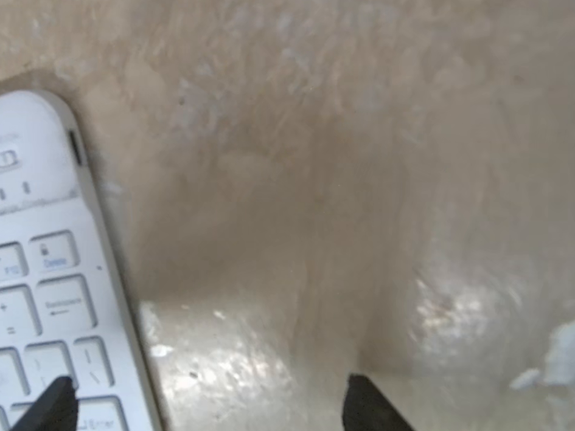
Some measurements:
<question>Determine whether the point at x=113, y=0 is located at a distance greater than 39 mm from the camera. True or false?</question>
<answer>True</answer>
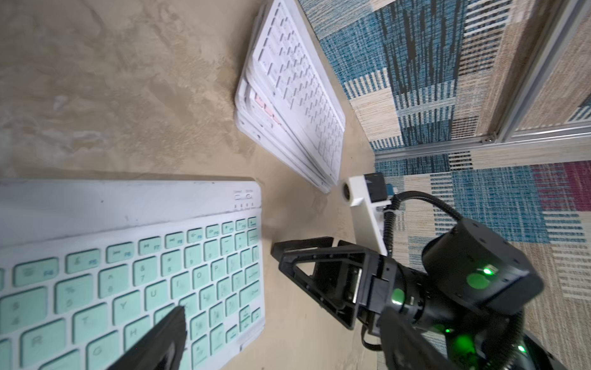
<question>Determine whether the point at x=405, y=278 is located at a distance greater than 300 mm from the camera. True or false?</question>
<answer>False</answer>
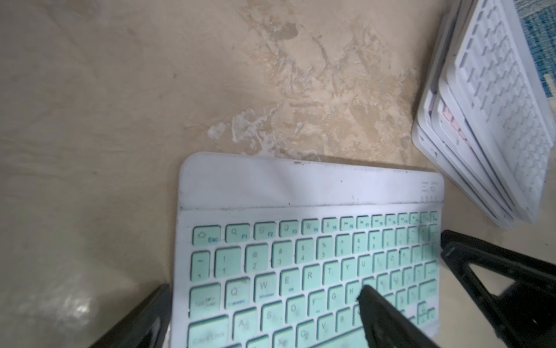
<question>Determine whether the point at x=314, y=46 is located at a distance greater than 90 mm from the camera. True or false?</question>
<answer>True</answer>
